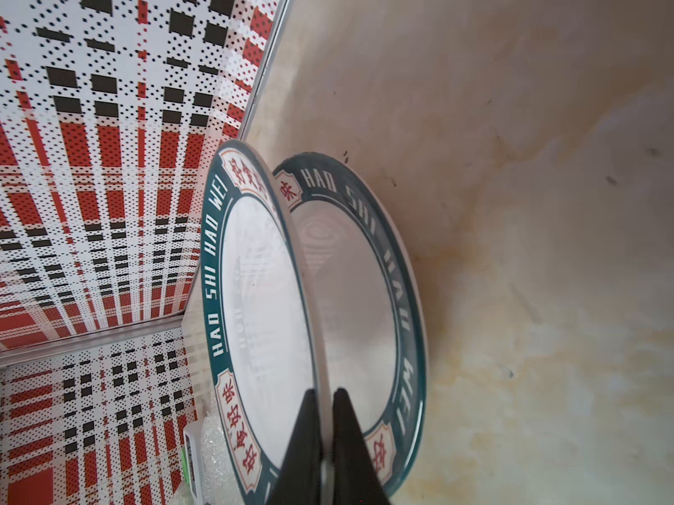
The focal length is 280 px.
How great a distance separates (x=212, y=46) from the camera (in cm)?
29.5

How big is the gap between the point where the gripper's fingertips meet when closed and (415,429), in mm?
53

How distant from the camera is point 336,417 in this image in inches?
2.95

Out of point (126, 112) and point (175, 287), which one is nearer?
point (126, 112)

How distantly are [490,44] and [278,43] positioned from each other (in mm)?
210

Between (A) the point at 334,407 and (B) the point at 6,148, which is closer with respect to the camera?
(A) the point at 334,407

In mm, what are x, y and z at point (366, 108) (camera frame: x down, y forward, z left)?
(-83, 176, -18)

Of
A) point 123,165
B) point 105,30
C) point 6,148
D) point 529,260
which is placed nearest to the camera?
point 529,260

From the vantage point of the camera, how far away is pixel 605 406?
104 mm

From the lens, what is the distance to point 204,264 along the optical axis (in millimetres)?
220

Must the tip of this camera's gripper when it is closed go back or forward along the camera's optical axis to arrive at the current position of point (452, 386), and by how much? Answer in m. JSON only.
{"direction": "forward", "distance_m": 0.051}

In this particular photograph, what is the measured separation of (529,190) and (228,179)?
148 millimetres

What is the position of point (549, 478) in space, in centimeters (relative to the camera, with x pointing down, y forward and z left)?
(8.2, 11.8, -8.2)

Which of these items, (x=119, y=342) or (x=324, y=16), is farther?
(x=119, y=342)

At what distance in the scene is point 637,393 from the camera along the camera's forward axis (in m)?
0.098

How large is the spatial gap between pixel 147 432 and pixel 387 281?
908mm

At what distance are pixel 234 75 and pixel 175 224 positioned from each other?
301mm

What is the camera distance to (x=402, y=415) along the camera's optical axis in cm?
13.1

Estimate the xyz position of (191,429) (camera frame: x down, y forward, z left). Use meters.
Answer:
(0.356, 0.593, 0.317)

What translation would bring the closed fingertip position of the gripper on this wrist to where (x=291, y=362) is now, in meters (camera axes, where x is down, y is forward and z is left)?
(0.007, 0.060, 0.019)

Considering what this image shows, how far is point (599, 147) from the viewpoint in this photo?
0.099 meters

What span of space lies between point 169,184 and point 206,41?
21.4 centimetres

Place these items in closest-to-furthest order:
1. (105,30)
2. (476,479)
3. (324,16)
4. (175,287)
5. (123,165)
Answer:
(476,479) < (324,16) < (105,30) < (123,165) < (175,287)

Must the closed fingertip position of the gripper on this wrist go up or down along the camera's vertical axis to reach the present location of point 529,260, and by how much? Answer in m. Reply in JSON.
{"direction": "up", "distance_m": 0.046}

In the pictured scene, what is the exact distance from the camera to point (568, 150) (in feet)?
0.345

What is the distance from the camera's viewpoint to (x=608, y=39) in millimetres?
96

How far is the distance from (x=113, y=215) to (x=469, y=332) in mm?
520
